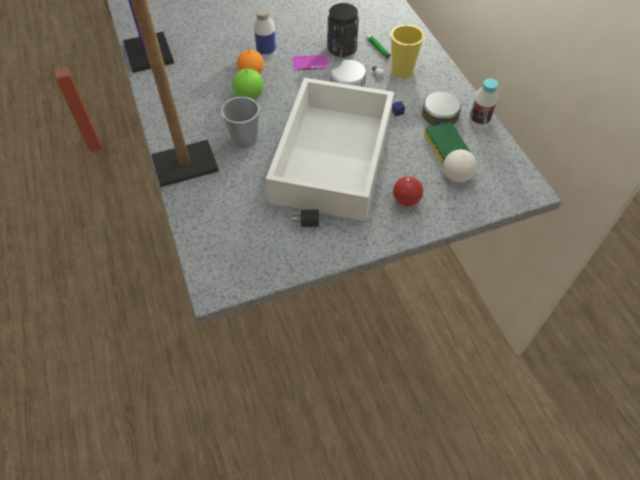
1. between the card @ 310,62 and the charger @ 308,217 which is further from camera
The card
2. The cup @ 241,113 or the point at 238,292, farther from camera?
The cup @ 241,113
3. Compare the depth of the sponge @ 444,140 and the point at 502,99. Which is farther?
The point at 502,99
4. is the point at 173,124 more distant from the lens than the point at 581,122
No
5. How far does the camera sit from the point at 318,111? Give it in metres.
Approximately 1.32 meters
6. What's the camera's distance to the point at 349,174? Give it in metres.
Approximately 1.21 meters
